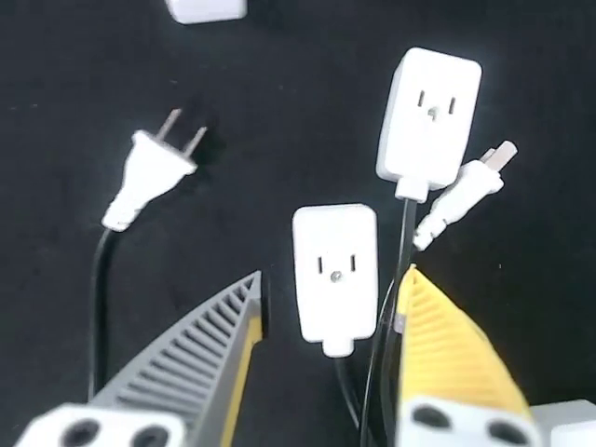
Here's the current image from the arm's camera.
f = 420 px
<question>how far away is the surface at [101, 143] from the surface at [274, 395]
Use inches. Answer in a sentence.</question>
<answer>The 3D distance between the surface at [274, 395] and the surface at [101, 143] comes to 4.8 in.</answer>
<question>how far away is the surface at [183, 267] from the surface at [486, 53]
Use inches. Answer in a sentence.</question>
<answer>The 3D distance between the surface at [486, 53] and the surface at [183, 267] comes to 6.0 in.</answer>
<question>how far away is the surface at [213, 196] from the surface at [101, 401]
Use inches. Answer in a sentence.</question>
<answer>The 3D distance between the surface at [101, 401] and the surface at [213, 196] comes to 4.0 in.</answer>
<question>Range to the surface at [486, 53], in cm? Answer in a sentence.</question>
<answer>Along the camera's viewing axis, the surface at [486, 53] is 17.8 cm out.</answer>
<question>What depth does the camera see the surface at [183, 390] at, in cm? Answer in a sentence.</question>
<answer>The surface at [183, 390] has a depth from the camera of 8.3 cm.</answer>
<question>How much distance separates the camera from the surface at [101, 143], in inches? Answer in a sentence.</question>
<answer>Measured from the camera, the surface at [101, 143] is 6.7 in away.</answer>
